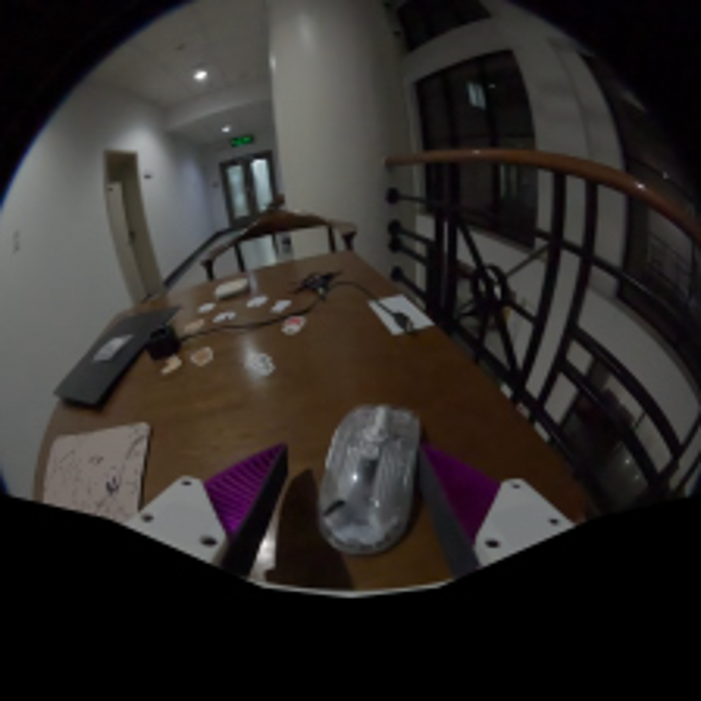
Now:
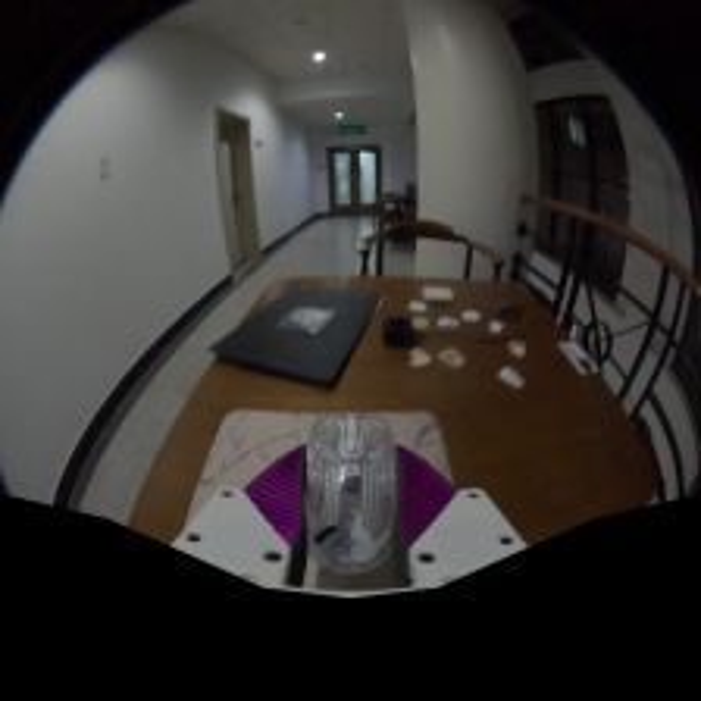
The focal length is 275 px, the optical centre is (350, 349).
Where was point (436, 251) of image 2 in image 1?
[306, 240]
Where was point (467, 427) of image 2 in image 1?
[174, 434]
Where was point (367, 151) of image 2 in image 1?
[259, 159]
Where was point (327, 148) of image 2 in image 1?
[219, 164]
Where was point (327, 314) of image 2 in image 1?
[124, 339]
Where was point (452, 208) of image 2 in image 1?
[313, 194]
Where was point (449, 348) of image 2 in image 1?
[204, 347]
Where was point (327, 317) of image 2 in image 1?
[123, 342]
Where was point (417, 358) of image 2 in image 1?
[170, 365]
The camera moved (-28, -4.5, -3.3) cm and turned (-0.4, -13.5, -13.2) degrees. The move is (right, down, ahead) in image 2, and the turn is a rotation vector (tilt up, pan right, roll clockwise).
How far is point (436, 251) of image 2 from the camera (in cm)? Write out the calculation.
Match in image 1: (306, 240)
Lens distortion: too large to triangulate
Depth ≈ 166.7 cm
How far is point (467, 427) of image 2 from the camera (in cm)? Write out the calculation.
Match in image 1: (174, 434)
Lens distortion: too large to triangulate
Depth ≈ 30.1 cm
